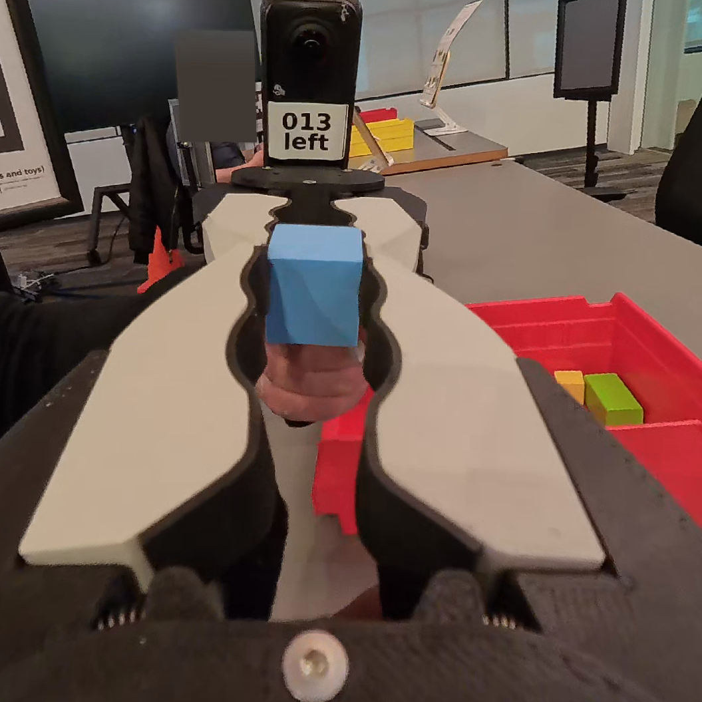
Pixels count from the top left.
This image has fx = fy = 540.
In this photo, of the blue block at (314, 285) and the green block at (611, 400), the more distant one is the green block.
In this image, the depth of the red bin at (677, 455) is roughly 37.6cm.
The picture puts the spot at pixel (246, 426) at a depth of 7.9cm.
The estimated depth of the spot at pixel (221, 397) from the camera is 8.3cm.
